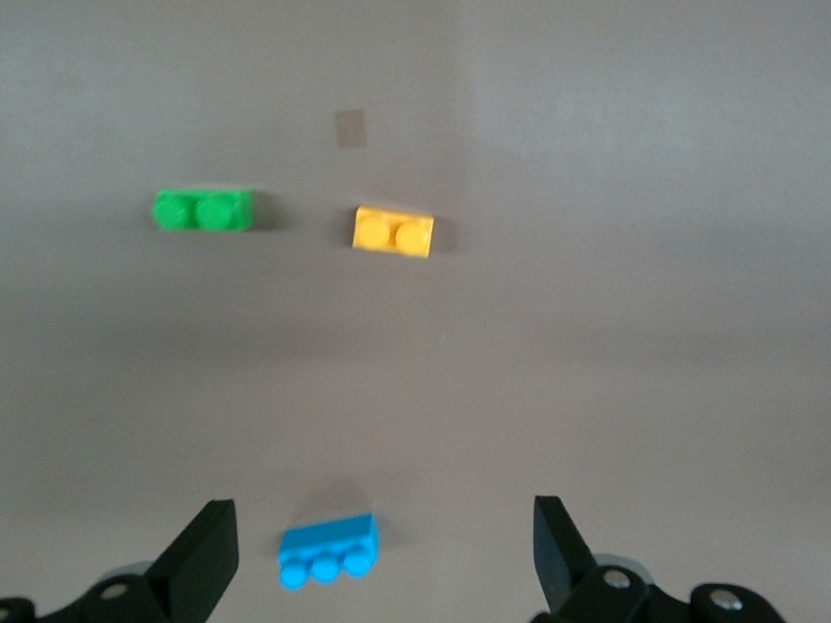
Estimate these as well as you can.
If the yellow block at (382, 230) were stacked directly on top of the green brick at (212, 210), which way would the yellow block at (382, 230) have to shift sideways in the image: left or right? Left
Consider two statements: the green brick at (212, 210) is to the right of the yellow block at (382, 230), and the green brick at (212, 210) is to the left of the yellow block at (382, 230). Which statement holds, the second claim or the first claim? The second claim
